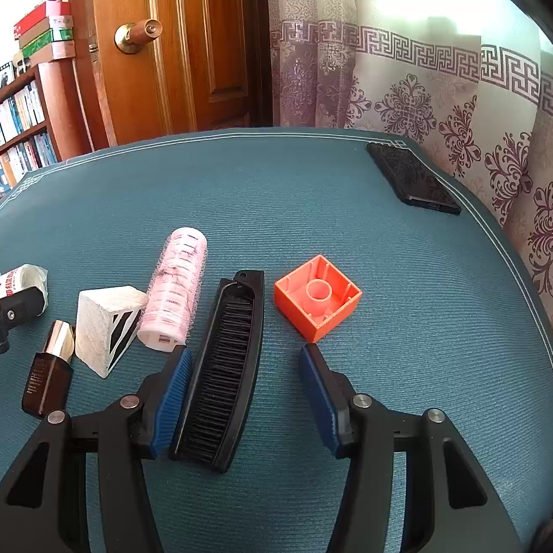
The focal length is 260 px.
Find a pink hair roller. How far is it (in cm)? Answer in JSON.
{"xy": [174, 289], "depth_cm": 12.5}
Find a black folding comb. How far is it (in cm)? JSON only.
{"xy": [225, 366], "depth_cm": 11.0}
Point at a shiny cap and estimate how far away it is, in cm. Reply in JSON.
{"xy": [58, 340], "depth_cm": 11.8}
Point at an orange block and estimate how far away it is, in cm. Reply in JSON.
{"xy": [317, 297], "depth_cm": 12.6}
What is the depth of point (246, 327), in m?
0.12
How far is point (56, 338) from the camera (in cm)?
11.8
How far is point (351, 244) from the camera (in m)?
0.17
